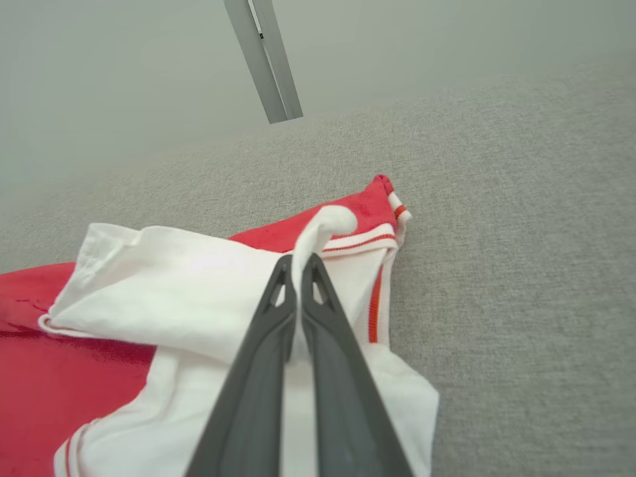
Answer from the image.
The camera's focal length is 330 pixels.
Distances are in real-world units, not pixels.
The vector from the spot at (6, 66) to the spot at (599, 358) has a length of 39 inches.
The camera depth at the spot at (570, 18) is 20 inches.
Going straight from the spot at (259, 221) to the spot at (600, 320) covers 7 inches.
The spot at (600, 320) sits 5 inches from the camera.
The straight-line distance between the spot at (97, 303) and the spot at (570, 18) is 27 inches.
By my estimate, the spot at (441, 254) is 7 inches from the camera.
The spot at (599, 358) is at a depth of 5 inches.
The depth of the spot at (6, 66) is 24 inches.
